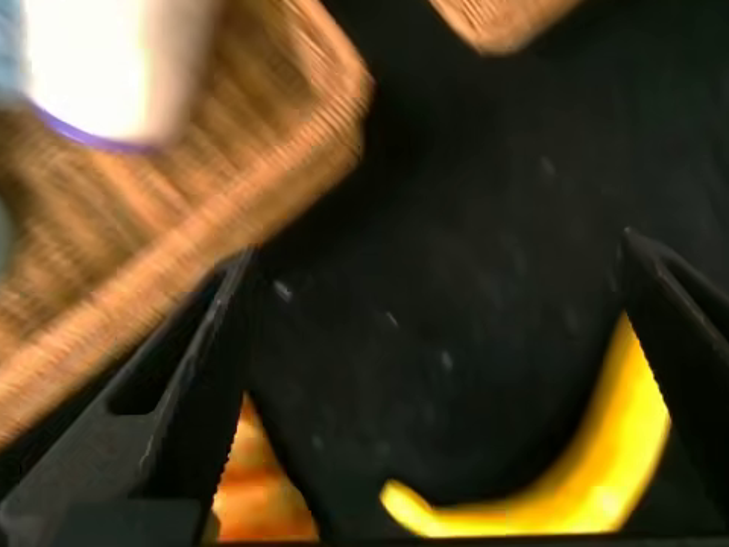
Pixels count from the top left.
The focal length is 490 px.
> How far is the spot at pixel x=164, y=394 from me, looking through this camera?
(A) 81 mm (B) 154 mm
A
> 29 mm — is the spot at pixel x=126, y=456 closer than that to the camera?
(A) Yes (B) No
B
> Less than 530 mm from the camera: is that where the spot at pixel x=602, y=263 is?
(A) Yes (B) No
A
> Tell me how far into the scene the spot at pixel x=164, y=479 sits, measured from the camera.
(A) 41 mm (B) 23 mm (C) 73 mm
C
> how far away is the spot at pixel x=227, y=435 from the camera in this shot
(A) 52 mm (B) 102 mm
B
